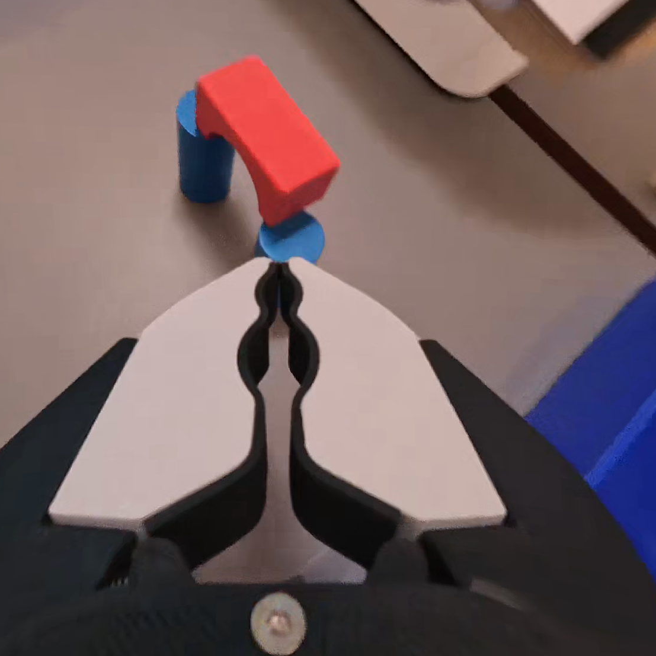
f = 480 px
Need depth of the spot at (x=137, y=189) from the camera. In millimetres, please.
253 mm
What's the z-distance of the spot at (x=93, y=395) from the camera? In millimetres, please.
81 mm
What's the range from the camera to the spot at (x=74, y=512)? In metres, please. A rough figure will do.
0.06 m
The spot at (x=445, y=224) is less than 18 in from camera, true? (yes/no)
Yes
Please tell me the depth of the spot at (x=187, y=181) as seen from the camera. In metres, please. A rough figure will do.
0.24 m
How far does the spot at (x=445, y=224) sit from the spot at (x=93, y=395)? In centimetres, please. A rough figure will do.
26 cm
